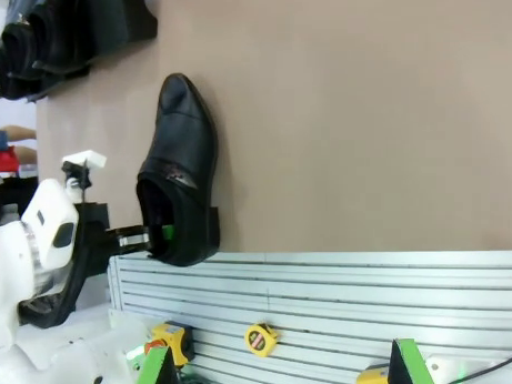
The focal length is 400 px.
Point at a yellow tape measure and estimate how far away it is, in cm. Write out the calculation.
Position in the image: (260, 341)
Edge pixels: (246, 331), (275, 346)
Apparent span = √((275 − 246)² + (346 − 331)²) = 33 px
Actual span ≈ 6.2 cm
Depth = focal length × actual span / apparent span = 400 × 6.2 / 33 = 75.2 cm
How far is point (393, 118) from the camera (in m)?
0.430
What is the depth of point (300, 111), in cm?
49.4
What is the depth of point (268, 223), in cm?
54.4
